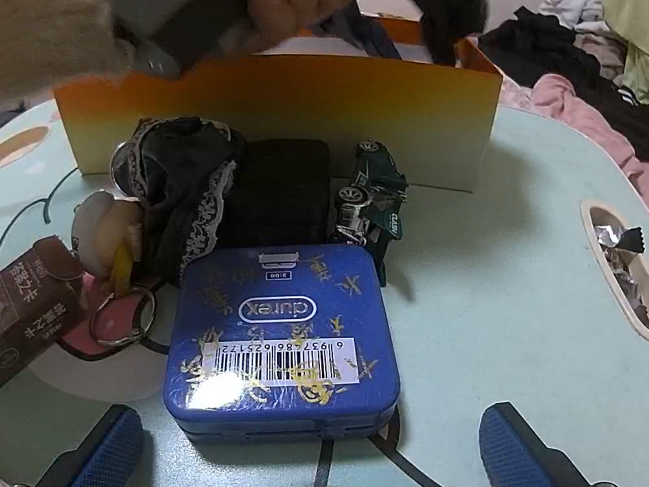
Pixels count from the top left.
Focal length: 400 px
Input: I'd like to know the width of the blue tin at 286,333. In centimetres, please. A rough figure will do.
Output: The blue tin at 286,333 has a width of 6 cm.
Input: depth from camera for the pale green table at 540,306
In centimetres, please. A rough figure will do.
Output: The camera is separated from the pale green table at 540,306 by 14 cm.
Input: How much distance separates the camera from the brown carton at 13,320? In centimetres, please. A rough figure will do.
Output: The brown carton at 13,320 is at a depth of 12 cm.
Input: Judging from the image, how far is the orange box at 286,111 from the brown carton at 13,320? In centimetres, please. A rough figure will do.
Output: As the crow flies, the orange box at 286,111 to the brown carton at 13,320 is 15 cm.
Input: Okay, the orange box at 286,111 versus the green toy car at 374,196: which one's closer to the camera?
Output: Comparing how far the orange box at 286,111 and the green toy car at 374,196 are from the camera, the nearer is the green toy car.
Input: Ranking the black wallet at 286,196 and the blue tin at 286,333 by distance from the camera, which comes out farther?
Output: Seen from the camera, of the black wallet at 286,196 and the blue tin at 286,333 the further one is the black wallet.
